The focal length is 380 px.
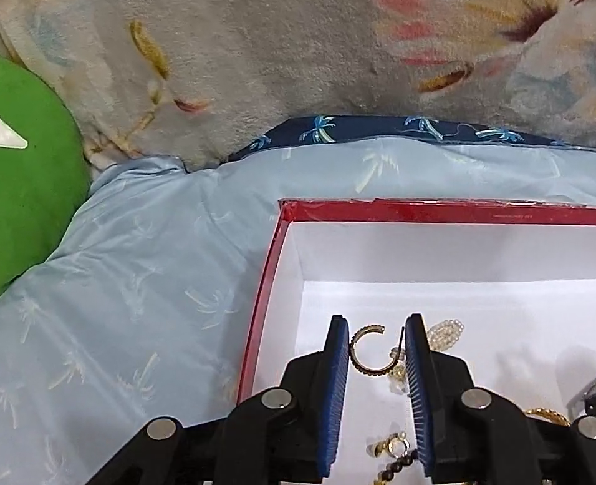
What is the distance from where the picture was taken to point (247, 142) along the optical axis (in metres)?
0.425

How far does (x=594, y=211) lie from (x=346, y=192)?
0.695 feet

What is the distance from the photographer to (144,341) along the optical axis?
0.998ft

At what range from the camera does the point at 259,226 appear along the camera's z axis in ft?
1.172

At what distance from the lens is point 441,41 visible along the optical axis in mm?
289

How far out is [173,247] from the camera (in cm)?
35.7

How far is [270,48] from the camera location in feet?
1.062

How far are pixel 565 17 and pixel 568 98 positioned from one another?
10.1 centimetres

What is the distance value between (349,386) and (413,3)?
30.5 centimetres

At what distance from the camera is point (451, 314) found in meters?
0.283

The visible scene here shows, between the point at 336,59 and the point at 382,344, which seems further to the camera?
the point at 336,59

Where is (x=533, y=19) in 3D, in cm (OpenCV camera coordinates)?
(19.6, -19.8, 24.7)

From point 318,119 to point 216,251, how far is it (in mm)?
167

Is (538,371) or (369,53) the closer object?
(538,371)

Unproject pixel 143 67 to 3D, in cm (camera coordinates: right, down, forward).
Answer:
(-16.8, -17.4, 34.5)

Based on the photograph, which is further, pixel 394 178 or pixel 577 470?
pixel 394 178

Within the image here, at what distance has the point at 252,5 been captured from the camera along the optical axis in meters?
0.285

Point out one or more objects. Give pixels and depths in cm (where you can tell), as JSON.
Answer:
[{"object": "red box", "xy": [475, 211], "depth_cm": 24.2}, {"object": "pale blue sheet", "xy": [81, 295], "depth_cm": 34.4}, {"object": "gold hoop earring", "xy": [365, 348]}]
